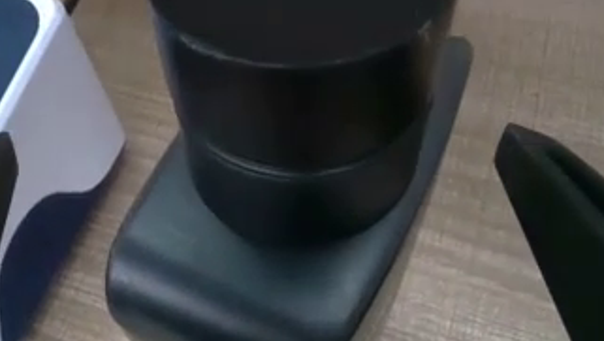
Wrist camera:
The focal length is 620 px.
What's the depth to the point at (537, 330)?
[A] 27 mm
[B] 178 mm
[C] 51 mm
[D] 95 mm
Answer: B
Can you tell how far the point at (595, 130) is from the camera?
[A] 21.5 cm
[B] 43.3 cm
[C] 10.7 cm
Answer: A
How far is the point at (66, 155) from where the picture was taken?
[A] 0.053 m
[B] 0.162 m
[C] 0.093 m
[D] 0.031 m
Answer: B
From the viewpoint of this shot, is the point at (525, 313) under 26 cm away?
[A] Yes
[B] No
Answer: A
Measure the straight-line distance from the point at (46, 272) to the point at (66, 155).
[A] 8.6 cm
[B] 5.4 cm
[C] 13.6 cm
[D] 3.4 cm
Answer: D
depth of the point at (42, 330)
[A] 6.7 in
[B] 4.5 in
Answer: A
